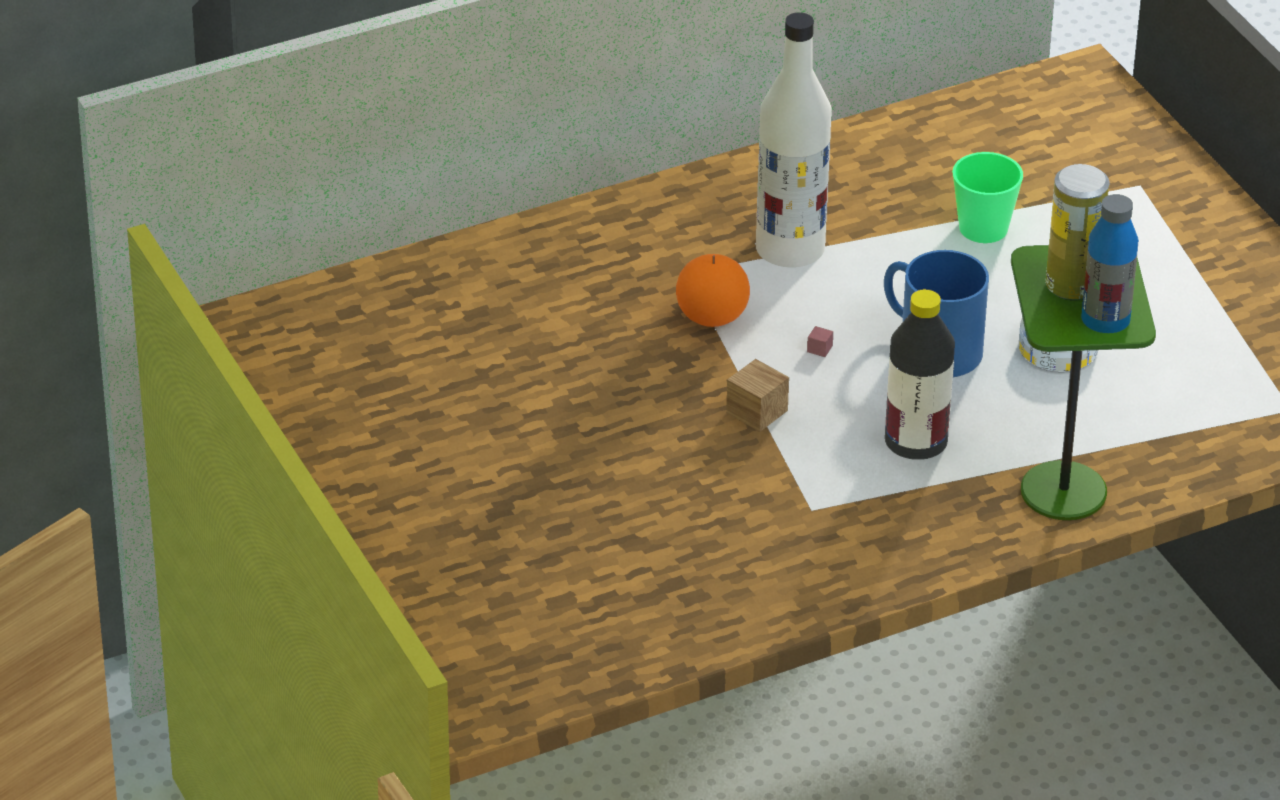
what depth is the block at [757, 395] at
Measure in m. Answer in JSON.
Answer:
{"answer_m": 4.53}
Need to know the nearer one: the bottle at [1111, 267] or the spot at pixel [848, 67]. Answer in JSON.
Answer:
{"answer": "bottle at [1111, 267]"}
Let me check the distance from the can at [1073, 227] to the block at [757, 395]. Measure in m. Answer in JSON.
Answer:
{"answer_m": 0.44}
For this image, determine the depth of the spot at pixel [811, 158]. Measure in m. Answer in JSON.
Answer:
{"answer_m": 4.67}
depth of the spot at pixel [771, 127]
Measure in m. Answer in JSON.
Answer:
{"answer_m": 4.65}
